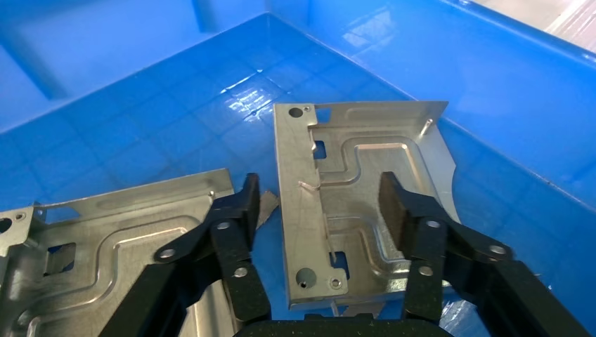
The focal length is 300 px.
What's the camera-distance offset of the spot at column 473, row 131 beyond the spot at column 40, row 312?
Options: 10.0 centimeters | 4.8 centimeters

10.0 centimeters

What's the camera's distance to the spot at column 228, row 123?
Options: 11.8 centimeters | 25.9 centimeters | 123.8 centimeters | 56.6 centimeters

25.9 centimeters

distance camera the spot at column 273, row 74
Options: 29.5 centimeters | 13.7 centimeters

29.5 centimeters

